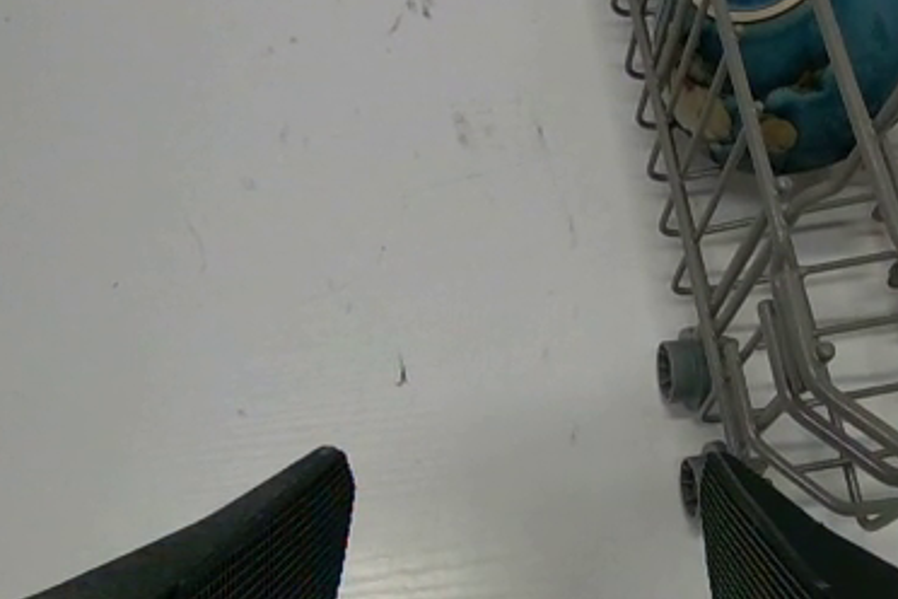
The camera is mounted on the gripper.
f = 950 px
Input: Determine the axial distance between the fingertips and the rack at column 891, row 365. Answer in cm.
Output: ~19.2 centimetres
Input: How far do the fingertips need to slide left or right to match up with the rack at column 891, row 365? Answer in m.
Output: right by 0.155 metres
